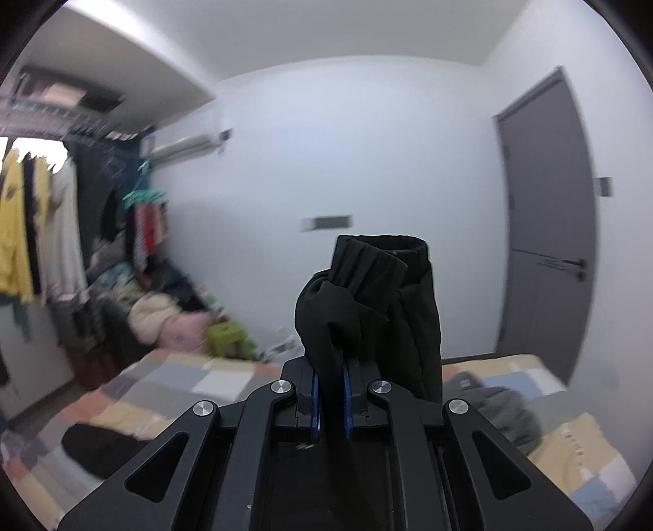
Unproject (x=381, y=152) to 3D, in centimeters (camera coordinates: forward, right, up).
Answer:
(153.5, 38.6, 81.6)

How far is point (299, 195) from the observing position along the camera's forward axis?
1.66 metres

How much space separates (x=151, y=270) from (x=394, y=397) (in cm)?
210.6

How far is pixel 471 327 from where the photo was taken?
65.32 inches

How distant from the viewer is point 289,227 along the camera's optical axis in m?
1.71

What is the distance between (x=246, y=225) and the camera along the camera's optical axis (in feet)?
5.72

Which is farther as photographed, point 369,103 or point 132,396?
point 369,103

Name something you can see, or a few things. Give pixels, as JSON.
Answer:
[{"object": "grey door", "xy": [547, 229]}]

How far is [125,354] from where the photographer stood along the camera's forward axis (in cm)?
134.8

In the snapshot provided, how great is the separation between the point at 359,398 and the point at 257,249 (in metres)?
1.77

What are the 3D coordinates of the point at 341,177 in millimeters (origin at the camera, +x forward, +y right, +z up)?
(1604, 113, 642)

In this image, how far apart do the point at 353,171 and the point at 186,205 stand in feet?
4.41

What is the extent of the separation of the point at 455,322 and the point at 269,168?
5.810 ft

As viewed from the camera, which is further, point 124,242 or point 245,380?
point 124,242

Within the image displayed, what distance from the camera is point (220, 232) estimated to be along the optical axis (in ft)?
5.82

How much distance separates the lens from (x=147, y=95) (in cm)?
122.0

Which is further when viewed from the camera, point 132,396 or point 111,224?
point 111,224

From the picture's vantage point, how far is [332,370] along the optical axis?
0.305 feet
